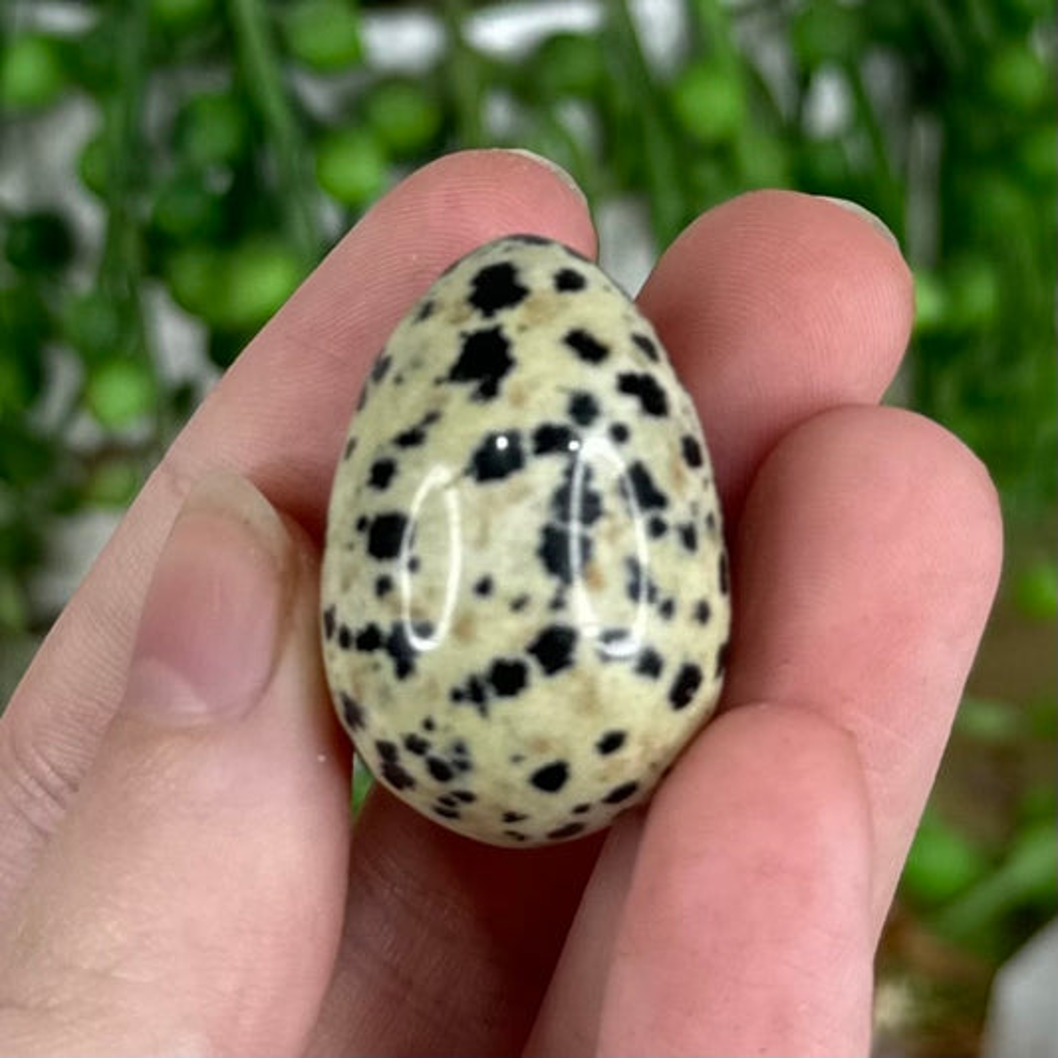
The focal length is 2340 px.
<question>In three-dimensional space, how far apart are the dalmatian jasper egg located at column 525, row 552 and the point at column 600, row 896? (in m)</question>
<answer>0.026 meters</answer>
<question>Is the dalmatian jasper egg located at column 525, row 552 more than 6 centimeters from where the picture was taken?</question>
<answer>Yep</answer>
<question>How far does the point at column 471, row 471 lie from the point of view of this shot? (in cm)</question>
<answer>12.6 centimeters</answer>
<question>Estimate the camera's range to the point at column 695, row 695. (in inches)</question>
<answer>5.1 inches</answer>
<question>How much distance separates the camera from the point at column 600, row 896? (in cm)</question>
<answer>14.0 centimeters</answer>
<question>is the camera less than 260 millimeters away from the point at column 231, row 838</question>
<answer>Yep</answer>
